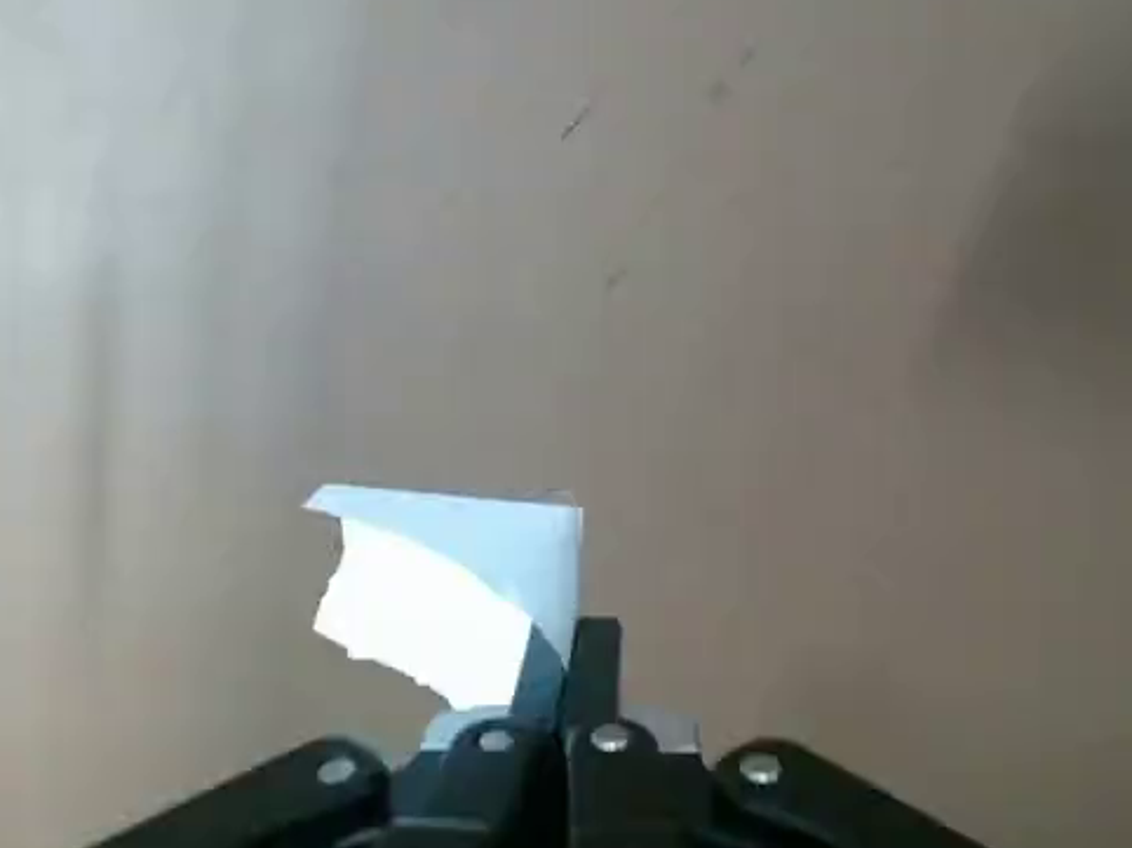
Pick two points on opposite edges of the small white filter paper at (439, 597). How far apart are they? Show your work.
Actual size ≈ 3.5 cm
Edge pixels: (432, 687), (447, 497)
Size in the image = √((447 - 432)² + (687 - 497)²) = 191 px
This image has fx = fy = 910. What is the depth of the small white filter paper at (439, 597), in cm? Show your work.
Distance from the camera = focal length × actual size / size in the image = 910 × 3.5 / 191 = 16.7 cm
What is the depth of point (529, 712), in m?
0.12
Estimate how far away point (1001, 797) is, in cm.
39.6
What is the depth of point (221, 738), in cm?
43.0
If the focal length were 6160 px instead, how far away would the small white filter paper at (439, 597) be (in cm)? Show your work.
Distance from the camera = focal length × actual size / size in the image = 6160 × 3.5 / 191 = 112.9 cm
